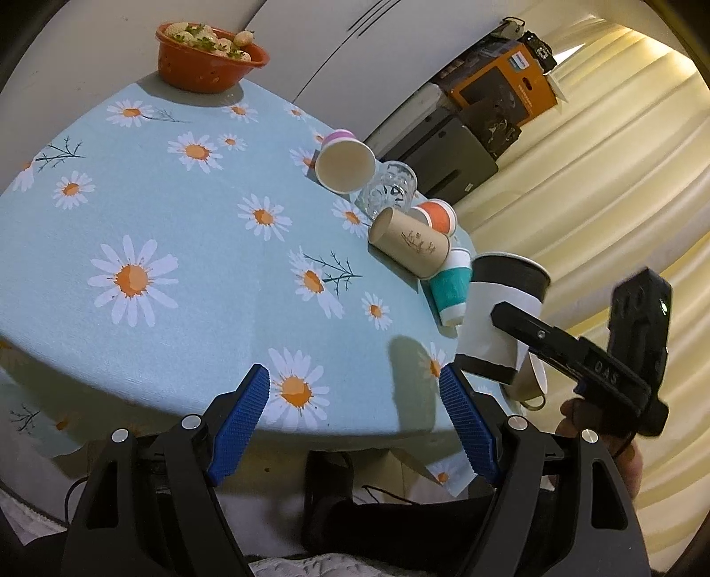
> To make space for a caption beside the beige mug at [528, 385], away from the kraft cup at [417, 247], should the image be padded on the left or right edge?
Right.
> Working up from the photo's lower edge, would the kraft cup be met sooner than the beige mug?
No.
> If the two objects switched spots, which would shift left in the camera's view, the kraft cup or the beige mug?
The beige mug.
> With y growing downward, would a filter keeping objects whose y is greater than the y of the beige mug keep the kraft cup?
No.
